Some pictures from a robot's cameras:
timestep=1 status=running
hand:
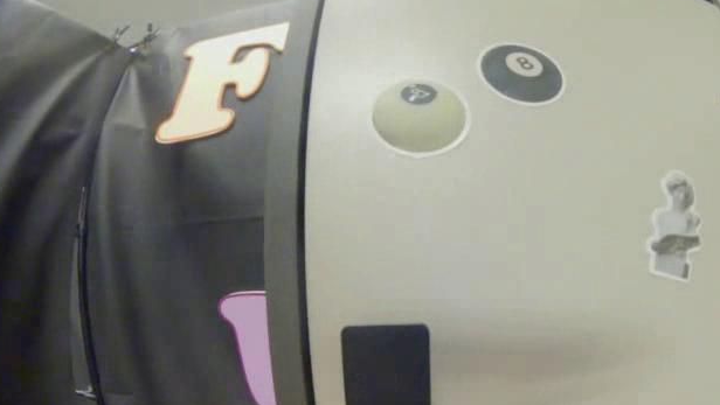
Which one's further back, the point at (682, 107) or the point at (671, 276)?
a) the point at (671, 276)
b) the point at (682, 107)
b
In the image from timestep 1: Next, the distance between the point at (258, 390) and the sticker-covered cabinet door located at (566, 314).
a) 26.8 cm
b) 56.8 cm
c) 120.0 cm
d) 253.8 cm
b
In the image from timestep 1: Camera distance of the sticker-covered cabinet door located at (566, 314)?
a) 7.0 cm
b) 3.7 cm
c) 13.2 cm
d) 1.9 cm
c
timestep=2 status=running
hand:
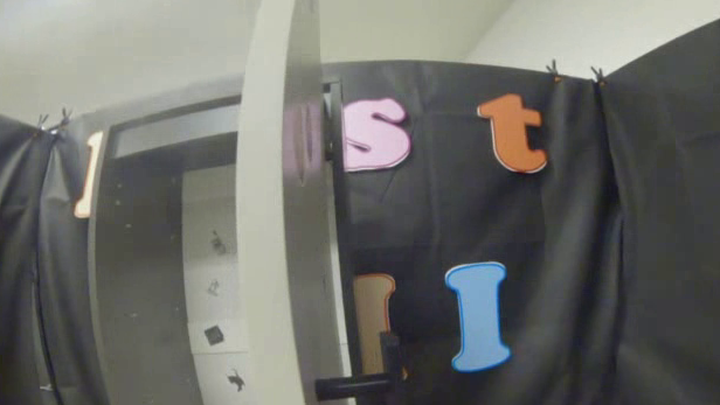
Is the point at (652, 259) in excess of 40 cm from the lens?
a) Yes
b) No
a
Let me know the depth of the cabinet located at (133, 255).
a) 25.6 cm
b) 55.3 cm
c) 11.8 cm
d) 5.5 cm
b
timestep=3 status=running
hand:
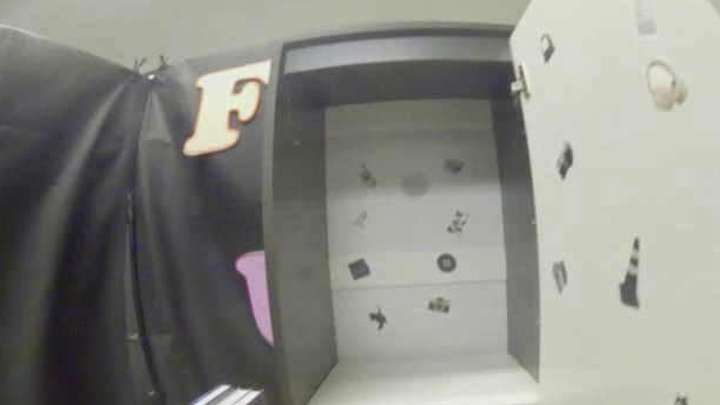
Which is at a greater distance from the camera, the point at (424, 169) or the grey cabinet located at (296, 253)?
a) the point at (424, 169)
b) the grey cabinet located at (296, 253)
a
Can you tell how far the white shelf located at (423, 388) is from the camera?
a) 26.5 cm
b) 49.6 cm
b
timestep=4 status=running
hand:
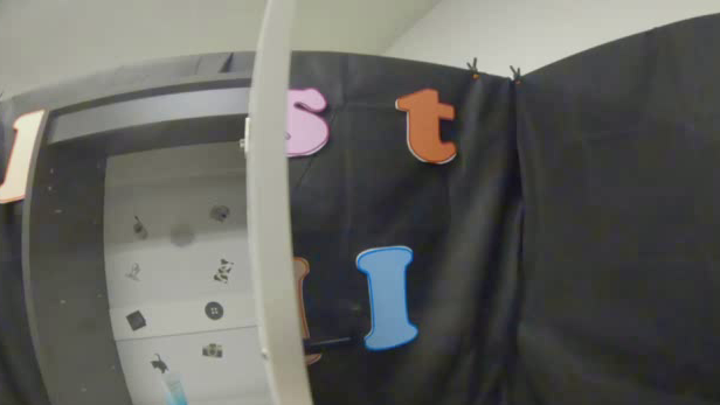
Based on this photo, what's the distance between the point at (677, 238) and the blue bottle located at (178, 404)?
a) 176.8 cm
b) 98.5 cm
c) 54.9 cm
b
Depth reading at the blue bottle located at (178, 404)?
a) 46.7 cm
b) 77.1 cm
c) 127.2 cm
a
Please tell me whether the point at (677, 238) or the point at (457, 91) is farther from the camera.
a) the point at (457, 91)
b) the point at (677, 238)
a
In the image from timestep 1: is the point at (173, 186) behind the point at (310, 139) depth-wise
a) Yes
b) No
a
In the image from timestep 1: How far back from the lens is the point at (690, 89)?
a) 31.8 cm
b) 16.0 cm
b
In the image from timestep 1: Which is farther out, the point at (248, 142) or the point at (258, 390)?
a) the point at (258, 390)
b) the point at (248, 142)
b
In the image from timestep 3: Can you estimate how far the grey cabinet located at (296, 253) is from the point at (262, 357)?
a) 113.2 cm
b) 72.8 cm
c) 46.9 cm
c
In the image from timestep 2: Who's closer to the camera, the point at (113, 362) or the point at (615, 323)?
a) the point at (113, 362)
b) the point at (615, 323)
a
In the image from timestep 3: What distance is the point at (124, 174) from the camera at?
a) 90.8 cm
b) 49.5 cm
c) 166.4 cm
a
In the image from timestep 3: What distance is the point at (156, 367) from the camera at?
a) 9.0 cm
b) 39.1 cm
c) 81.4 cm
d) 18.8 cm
c
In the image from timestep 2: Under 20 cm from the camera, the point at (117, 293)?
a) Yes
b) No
b
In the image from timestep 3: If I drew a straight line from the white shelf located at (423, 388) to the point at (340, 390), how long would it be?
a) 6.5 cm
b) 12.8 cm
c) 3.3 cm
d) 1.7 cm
b
